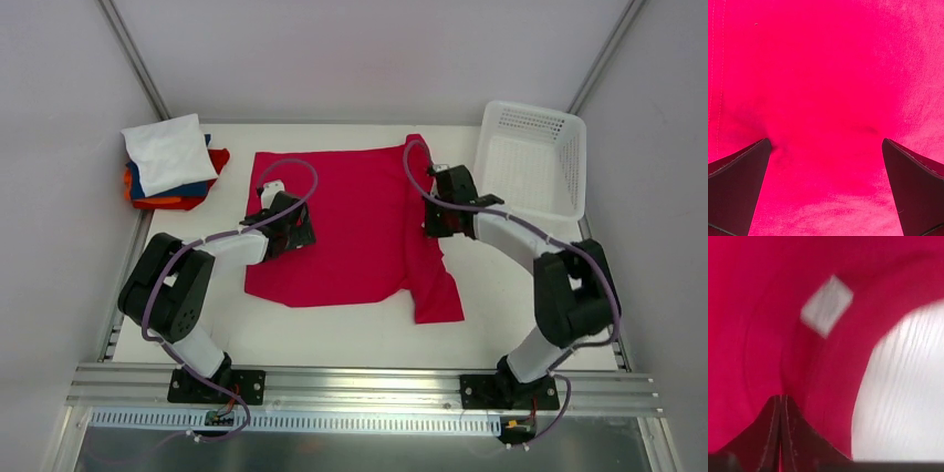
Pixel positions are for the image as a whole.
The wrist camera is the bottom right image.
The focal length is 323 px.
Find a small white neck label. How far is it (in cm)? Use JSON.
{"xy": [827, 304], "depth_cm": 17.9}
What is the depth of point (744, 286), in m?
0.185
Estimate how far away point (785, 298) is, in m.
0.182
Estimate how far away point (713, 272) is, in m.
0.186
